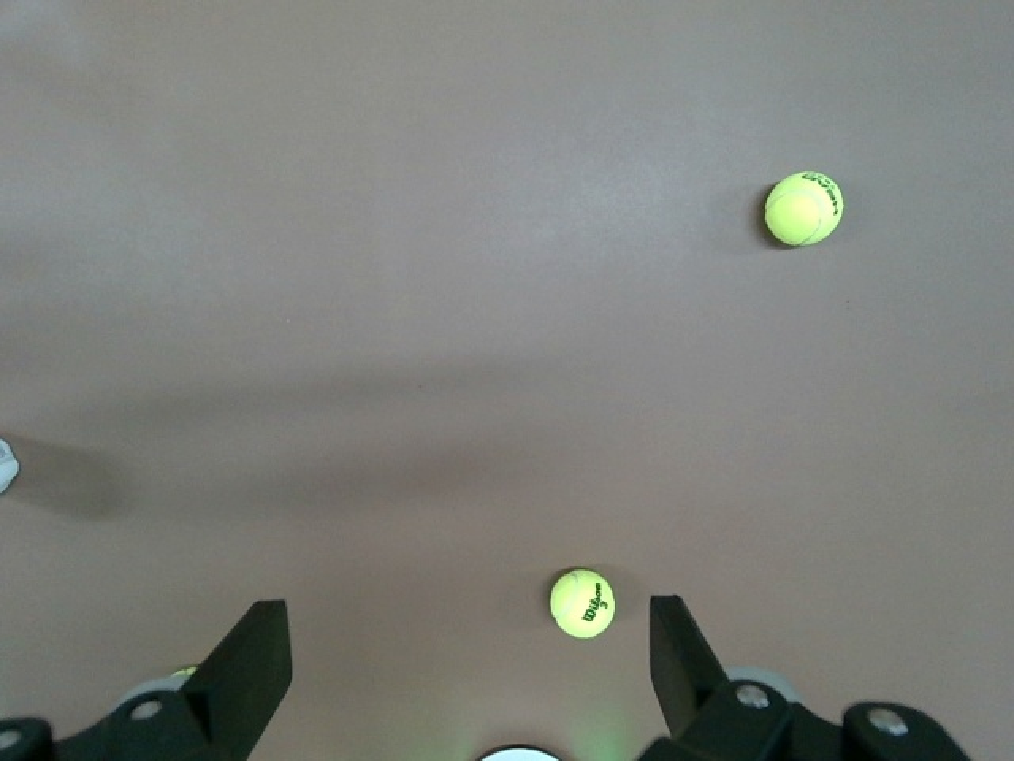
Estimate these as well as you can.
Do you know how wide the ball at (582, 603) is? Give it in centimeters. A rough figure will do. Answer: 7 centimetres
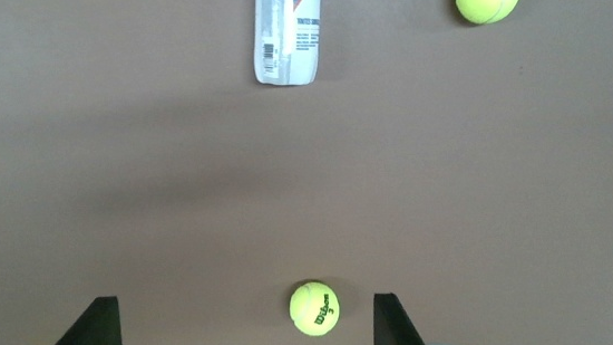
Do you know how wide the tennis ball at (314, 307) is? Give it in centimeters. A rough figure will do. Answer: 7 centimetres
